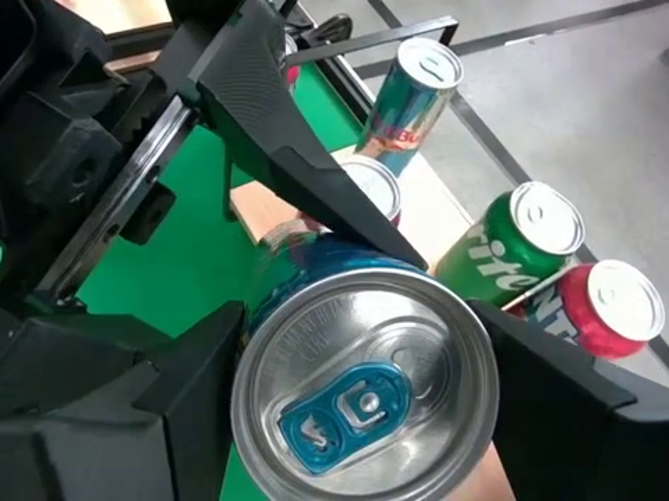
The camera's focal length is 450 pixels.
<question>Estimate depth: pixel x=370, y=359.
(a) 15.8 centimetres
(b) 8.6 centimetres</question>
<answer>b</answer>
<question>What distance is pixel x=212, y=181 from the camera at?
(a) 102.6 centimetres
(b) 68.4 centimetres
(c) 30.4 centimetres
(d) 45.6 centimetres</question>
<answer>d</answer>
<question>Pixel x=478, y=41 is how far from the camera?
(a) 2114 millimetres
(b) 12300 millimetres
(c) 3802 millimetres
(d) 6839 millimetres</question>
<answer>a</answer>
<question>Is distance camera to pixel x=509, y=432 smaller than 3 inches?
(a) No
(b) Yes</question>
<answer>a</answer>
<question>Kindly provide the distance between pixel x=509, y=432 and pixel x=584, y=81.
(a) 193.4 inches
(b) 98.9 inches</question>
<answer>b</answer>
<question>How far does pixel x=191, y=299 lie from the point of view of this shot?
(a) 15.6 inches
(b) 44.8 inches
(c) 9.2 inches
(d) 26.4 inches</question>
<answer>a</answer>
